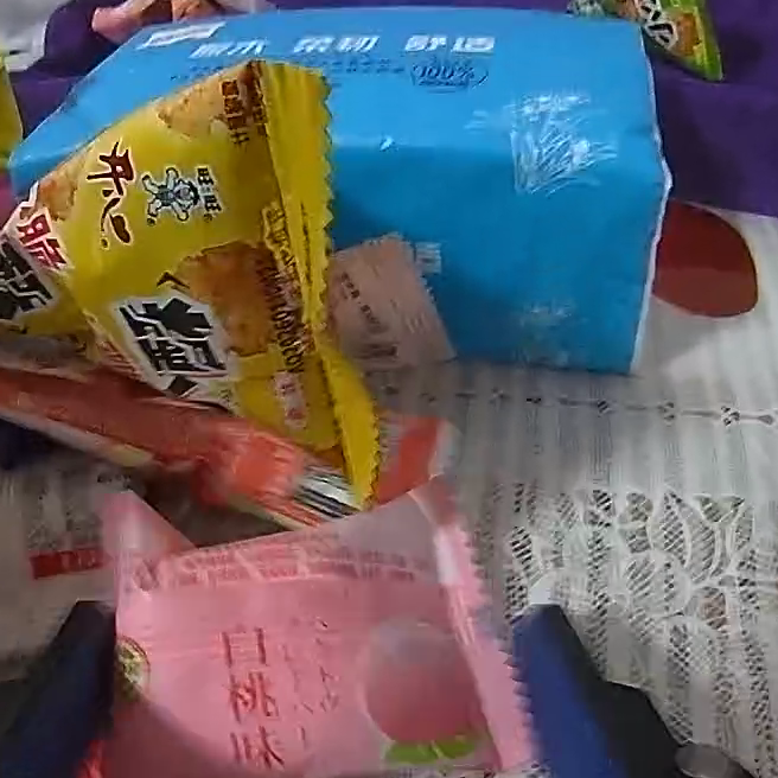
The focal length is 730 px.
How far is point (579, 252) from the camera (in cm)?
13.9
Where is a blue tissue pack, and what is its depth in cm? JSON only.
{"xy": [497, 142], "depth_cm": 13.0}
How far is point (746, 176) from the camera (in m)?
0.188
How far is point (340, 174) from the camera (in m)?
0.144
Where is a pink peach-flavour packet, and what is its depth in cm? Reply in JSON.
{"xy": [352, 645], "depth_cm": 10.3}
